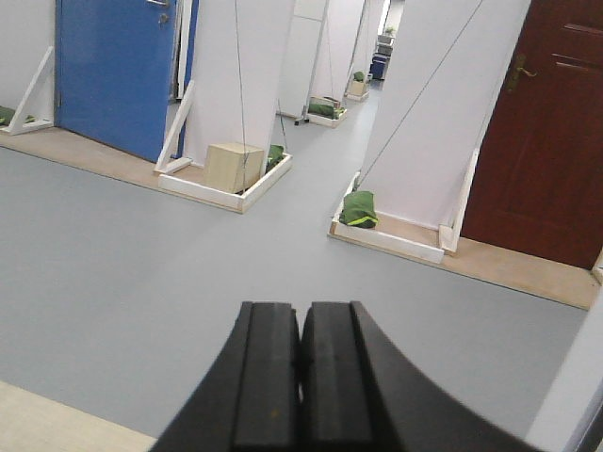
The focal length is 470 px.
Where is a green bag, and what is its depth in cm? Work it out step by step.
Location: (358, 208)
Endpoints: (343, 206), (374, 211)
Apparent span = sqrt((374 - 343)**2 + (211 - 206)**2) = 31 px
Actual span ~ 17.8 cm
Distance from the camera = focal length * actual span / apparent span = 470 * 17.8 / 31 = 269.9 cm
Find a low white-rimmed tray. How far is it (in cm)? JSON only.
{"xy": [212, 193], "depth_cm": 272.4}
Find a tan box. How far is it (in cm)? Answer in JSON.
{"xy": [233, 167], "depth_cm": 269.5}
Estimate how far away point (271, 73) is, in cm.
288.8
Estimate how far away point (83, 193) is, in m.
2.555
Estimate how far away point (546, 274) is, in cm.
275.2
